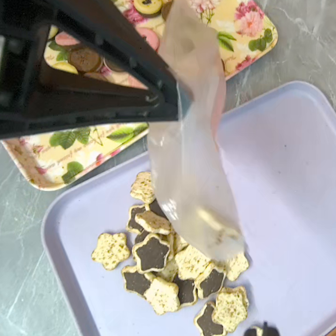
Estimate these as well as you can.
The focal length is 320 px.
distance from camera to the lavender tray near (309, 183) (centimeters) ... 31
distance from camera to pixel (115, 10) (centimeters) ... 14
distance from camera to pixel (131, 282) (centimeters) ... 29
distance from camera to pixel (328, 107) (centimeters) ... 32
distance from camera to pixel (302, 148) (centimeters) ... 32
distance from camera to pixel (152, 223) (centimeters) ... 29
